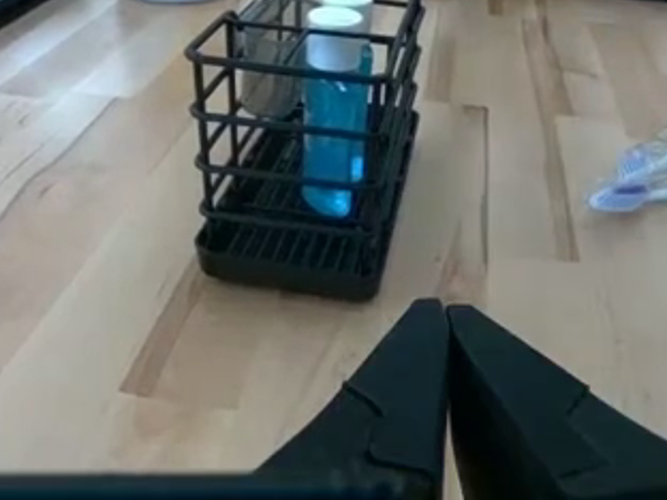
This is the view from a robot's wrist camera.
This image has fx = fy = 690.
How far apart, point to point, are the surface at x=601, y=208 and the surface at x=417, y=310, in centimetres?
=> Around 30.8 centimeters.
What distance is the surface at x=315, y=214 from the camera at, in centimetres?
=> Around 33.8 centimeters.
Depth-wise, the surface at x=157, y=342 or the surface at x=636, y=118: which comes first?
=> The surface at x=157, y=342.
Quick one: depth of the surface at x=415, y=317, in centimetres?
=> Around 10.1 centimeters.
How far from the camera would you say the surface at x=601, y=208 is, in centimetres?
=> Around 37.7 centimeters.
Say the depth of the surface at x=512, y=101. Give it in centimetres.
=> Around 48.3 centimeters.
